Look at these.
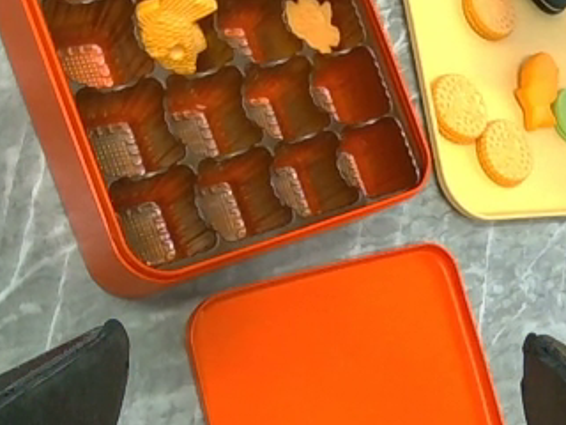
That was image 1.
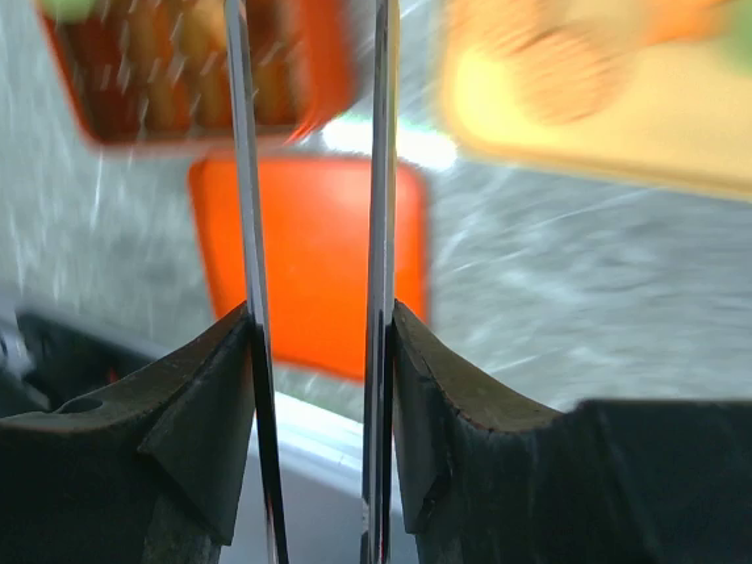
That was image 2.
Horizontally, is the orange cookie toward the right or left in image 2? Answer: Right.
